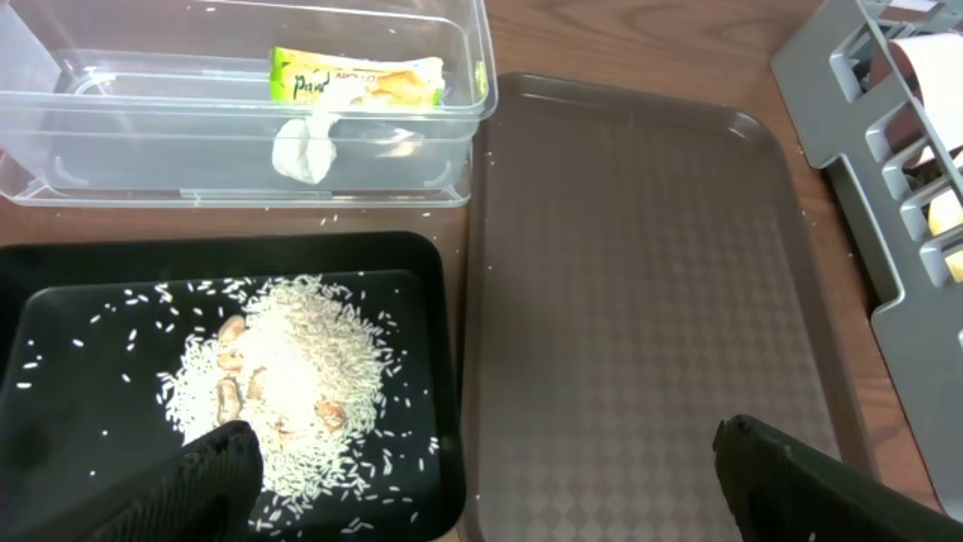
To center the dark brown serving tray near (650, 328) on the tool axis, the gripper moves 127 mm right and 132 mm down.
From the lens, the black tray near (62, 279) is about 307 mm away.
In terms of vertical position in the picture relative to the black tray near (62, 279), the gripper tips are further down.
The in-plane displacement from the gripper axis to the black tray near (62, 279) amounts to 268 mm left and 67 mm down.
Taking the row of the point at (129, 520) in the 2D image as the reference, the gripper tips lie above it.
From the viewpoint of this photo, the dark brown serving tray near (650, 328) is 374 mm away.
